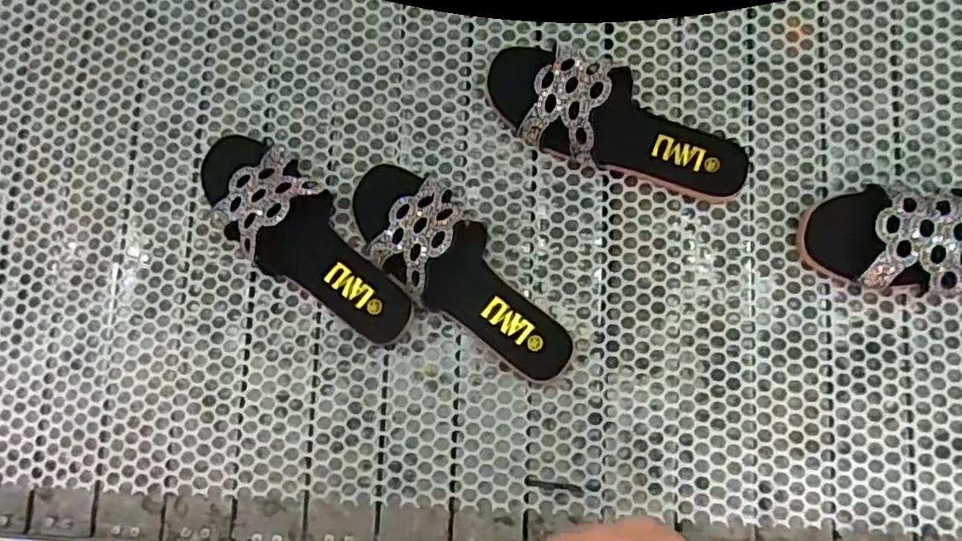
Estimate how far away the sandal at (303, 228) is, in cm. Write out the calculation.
Edges: (210, 147), (402, 332)
Actual size ≈ 24.0 cm
Size in the image = √((402 - 210)² + (332 - 147)²) = 267 px
Focal length ≈ 660 px
Distance from the camera = focal length · actual size / size in the image = 660 · 24.0 / 267 = 59.3 cm
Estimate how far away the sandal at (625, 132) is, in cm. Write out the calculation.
Edges: (487, 79), (749, 158)
Actual size ≈ 24.2 cm
Size in the image = √((749 - 487)² + (158 - 79)²) = 274 px
Distance from the camera = focal length · actual size / size in the image = 660 · 24.2 / 274 = 58.3 cm
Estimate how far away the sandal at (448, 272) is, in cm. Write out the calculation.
Edges: (361, 177), (566, 368)
Actual size ≈ 24.5 cm
Size in the image = √((566 - 361)² + (368 - 177)²) = 280 px
Distance from the camera = focal length · actual size / size in the image = 660 · 24.5 / 280 = 57.8 cm
